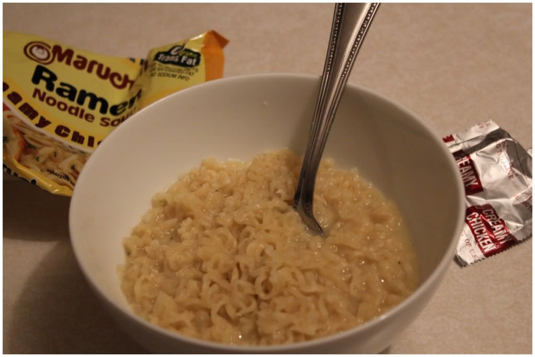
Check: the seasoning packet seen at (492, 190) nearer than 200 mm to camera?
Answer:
No
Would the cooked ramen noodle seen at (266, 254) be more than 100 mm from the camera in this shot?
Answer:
Yes
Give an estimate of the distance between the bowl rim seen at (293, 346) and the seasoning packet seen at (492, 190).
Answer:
roughly 148 mm
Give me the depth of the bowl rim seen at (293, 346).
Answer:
Close to 235 mm.
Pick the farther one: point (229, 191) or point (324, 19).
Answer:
My answer is point (324, 19).
